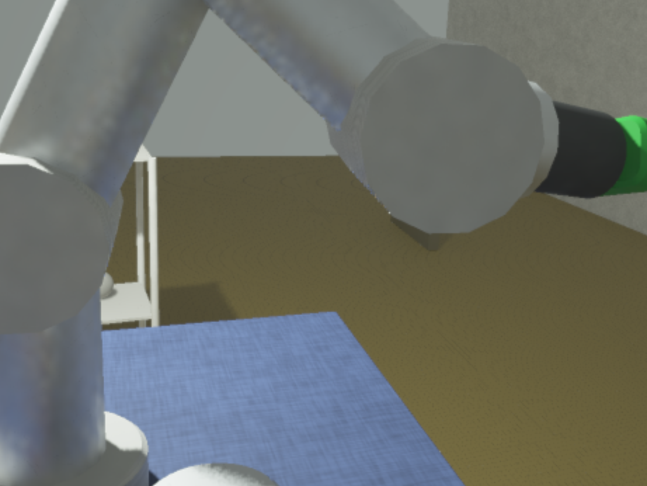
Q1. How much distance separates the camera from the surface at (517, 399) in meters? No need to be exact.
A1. It's 1.95 m away.

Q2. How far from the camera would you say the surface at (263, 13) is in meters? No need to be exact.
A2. That's 0.42 m.

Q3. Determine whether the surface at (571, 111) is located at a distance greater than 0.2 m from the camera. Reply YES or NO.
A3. YES

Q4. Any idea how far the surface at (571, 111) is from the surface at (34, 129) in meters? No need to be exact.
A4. 0.31 m or so.

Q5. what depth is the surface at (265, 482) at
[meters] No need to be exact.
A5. The depth is 0.36 m.

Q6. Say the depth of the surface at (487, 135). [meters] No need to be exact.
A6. Roughly 0.39 m.

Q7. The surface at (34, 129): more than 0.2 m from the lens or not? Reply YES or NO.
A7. YES

